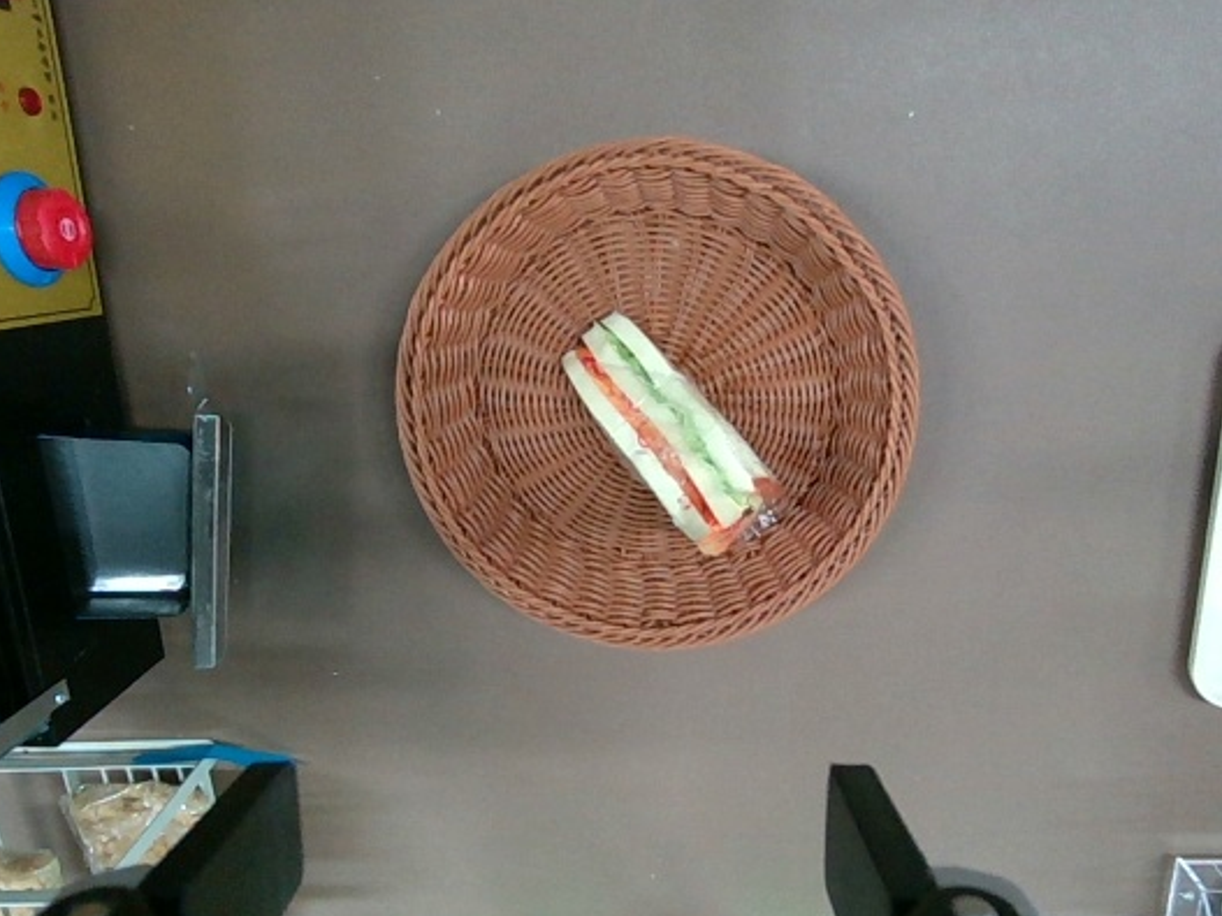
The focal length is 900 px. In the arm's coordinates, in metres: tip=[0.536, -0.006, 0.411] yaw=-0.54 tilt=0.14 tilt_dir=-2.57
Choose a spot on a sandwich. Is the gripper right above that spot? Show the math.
Sandwich: pixel (668, 430)
Spot straight below the gripper: (648, 409)
Offset right in the picture ≈ 0.011 m
Offset up in the picture ≈ -0.009 m
Picture right, in the arm's axes = (cos(yaw), sin(yaw)) = (cos(-0.54), sin(-0.54)) = (0.858, -0.514)
Picture up, in the arm's axes = (-sin(yaw), cos(yaw)) = (0.514, 0.858)
Move = offset right × picture right + offset up × picture up = 0.011 × (0.858, -0.514) + (-0.009) × (0.514, 0.858) = (0.005, -0.013) m
Goal = tip + move = (0.536, -0.006) + (0.005, -0.013) = (0.541, -0.019) m
Distance to move = √(0.005² + (-0.013)²) = 0.014 m
Lined up (within 0.02 m)? 0.014 < 0.02, so yes
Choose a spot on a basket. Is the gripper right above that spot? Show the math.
Basket: pixel (492, 272)
Spot straight below the gripper: (648, 409)
Offset right in the picture ≈ -0.090 m
Offset up in the picture ≈ 0.068 m
Picture right, in the arm's axes = (cos(yaw), sin(yaw)) = (cos(-0.54), sin(-0.54)) = (0.858, -0.514)
Picture up, in the arm's axes = (-sin(yaw), cos(yaw)) = (0.514, 0.858)
Move = offset right × picture right + offset up × picture up = -0.090 × (0.858, -0.514) + 0.068 × (0.514, 0.858) = (-0.042, 0.105) m
Goal = tip + move = (0.536, -0.006) + (-0.042, 0.105) = (0.494, 0.099) m
Distance to move = √((-0.042)² + 0.105²) = 0.113 m
Lined up (within 0.02 m)? 0.113 ≥ 0.02, so no
